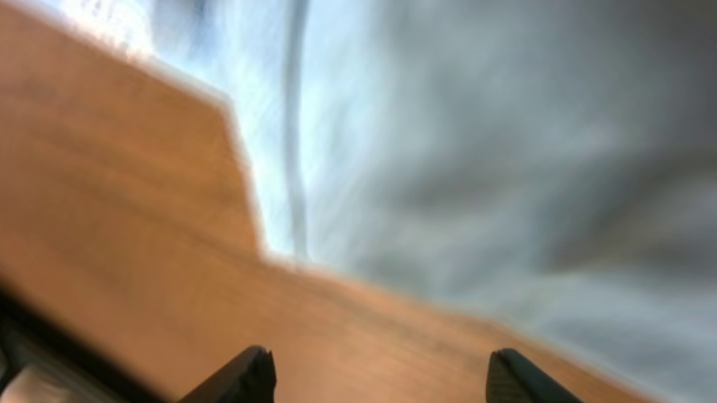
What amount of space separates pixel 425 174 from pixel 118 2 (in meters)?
0.121

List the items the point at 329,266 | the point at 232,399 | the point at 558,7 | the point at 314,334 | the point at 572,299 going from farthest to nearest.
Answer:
1. the point at 314,334
2. the point at 329,266
3. the point at 572,299
4. the point at 558,7
5. the point at 232,399

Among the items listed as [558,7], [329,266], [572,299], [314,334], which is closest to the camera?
[558,7]

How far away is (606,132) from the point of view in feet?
0.323

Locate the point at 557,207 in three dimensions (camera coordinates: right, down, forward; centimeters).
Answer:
(5.3, 0.2, 11.3)

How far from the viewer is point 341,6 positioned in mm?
116

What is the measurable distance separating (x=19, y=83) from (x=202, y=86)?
117 mm

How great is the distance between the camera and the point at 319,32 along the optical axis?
122mm

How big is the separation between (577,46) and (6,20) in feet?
0.726

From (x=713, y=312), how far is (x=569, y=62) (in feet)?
0.246

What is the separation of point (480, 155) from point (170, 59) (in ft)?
0.366

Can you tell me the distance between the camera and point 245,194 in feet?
0.555

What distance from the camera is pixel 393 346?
17.1 centimetres

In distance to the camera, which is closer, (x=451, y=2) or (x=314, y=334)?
(x=451, y=2)

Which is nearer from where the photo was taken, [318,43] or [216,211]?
[318,43]

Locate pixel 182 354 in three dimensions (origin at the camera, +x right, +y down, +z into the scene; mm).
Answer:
(-107, 93, 266)

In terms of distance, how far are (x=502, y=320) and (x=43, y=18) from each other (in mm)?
207

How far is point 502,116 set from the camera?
0.109 m

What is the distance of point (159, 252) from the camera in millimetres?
221

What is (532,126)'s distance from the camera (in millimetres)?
106

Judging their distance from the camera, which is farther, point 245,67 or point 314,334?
point 314,334

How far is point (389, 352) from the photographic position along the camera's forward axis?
174 millimetres

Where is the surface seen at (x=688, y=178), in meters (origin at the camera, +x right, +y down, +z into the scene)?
(0.075, -0.005, 0.095)
